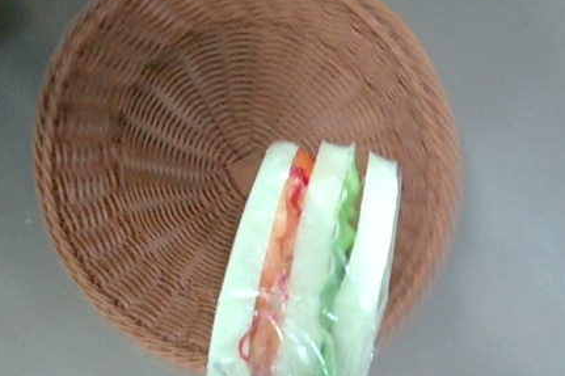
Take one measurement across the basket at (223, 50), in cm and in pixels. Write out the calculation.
Physical span ≈ 29.1 cm
Edge pixels: (37, 188), (449, 113)
Apparent span = sqrt((449 - 37)^2 + (188 - 113)^2) = 419 px
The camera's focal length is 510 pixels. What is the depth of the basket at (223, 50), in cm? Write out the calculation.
Distance from the camera = focal length * physical span / apparent span = 510 * 29.1 / 419 = 35.4 cm
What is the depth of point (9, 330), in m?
0.449
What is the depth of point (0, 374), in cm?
45.9
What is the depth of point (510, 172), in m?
0.384
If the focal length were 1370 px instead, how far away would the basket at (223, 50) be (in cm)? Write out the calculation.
Distance from the camera = focal length * physical span / apparent span = 1370 * 29.1 / 419 = 95.1 cm
